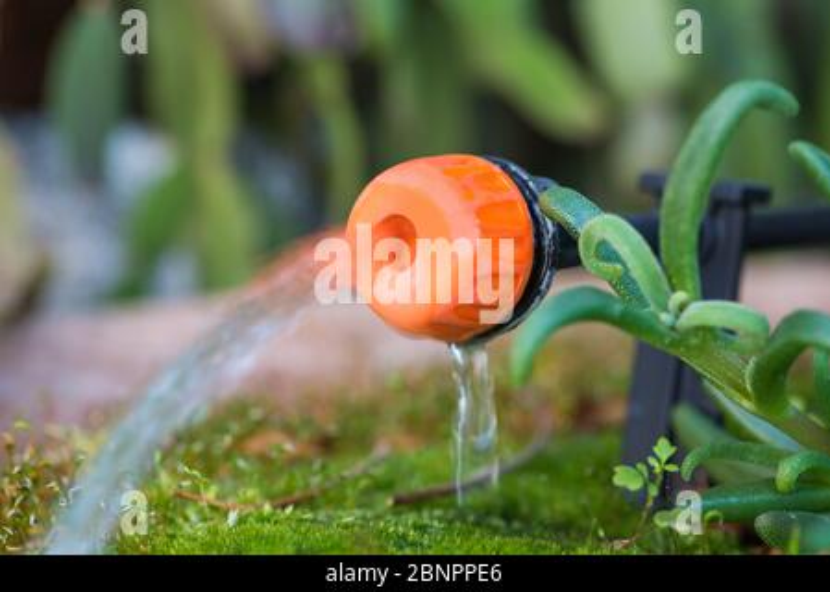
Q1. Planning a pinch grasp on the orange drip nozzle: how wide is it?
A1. 20 millimetres.

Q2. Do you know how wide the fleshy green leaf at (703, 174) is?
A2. 4 millimetres.

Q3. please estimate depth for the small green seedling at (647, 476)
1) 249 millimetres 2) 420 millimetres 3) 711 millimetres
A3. 1

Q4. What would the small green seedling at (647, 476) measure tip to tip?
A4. 11 millimetres.

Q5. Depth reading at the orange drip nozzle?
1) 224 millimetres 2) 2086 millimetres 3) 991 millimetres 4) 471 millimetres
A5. 1

